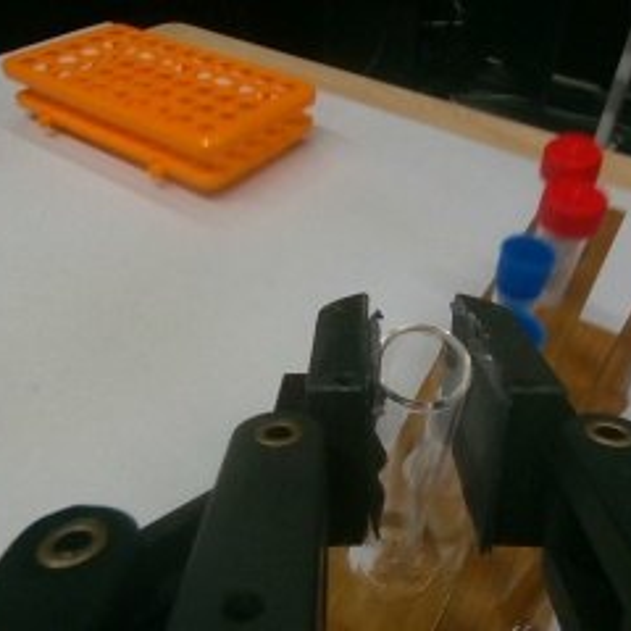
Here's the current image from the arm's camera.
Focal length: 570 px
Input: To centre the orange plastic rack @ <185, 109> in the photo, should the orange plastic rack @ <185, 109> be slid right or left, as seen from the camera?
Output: Right
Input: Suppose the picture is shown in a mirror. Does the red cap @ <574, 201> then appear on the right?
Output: No
